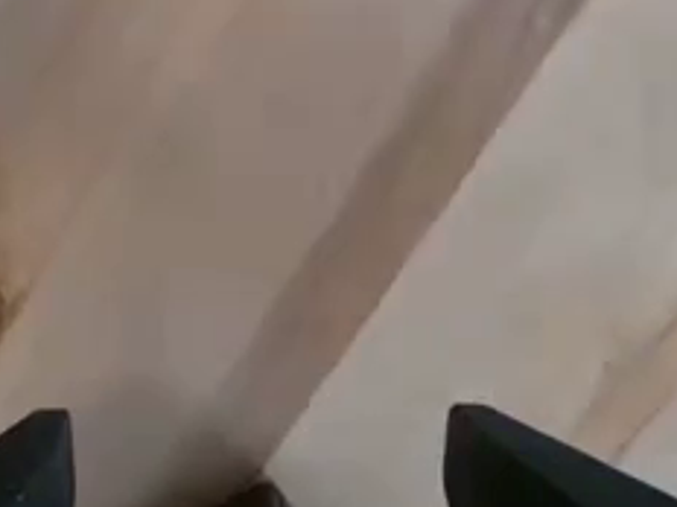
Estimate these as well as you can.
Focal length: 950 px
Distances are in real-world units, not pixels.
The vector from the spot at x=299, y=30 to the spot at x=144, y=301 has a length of 44 mm.
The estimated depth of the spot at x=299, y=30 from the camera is 129 mm.
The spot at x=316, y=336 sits 139 mm from the camera.
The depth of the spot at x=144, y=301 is 136 mm.
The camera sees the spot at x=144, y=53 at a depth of 128 mm.
